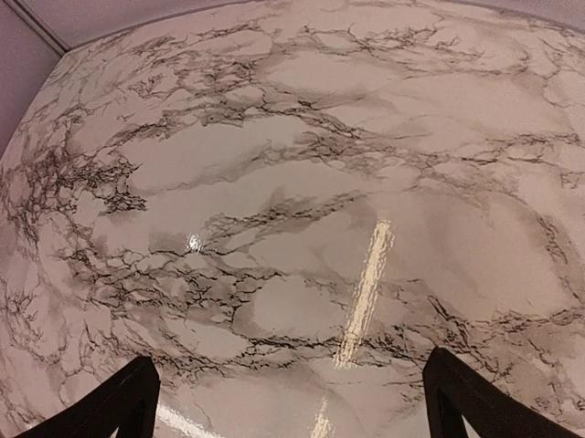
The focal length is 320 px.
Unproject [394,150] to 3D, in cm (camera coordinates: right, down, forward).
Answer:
(8.4, -5.2, 23.1)

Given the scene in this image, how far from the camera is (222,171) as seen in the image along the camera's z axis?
0.886ft

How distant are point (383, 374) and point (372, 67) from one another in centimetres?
25.8

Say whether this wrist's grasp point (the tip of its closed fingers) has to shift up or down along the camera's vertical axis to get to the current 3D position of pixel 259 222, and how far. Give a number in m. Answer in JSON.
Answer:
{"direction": "up", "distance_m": 0.047}

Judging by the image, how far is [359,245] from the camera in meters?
0.213

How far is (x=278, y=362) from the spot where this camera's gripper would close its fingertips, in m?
0.116

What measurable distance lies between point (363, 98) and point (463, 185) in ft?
0.375

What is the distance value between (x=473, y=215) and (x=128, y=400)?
0.222 m

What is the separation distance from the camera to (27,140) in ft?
1.487

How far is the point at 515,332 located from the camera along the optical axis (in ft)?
0.521

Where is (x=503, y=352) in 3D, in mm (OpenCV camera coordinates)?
(141, 88, 157)

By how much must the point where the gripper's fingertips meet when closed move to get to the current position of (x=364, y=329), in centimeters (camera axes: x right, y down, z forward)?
(4.9, 2.2, 9.8)

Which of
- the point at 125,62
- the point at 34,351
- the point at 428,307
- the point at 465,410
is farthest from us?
the point at 125,62

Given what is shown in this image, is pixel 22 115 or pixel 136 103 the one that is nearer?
pixel 136 103

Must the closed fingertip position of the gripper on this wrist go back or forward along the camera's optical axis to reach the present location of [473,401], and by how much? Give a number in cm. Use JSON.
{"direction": "back", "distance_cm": 3.6}

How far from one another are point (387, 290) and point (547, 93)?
0.239 m

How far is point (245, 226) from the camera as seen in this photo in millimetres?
244

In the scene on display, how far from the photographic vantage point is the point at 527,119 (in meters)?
0.204

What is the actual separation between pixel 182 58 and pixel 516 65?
1.279 feet

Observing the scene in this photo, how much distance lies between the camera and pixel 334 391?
0.182 m

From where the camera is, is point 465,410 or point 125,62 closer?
point 465,410

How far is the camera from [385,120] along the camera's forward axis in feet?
0.794

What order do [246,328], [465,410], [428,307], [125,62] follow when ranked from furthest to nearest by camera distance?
[125,62], [246,328], [428,307], [465,410]

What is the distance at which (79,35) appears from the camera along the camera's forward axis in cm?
56.4

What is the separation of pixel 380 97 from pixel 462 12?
0.569 ft

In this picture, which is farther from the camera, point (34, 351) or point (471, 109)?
point (34, 351)

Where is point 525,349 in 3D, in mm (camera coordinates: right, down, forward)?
(157, 87, 152)
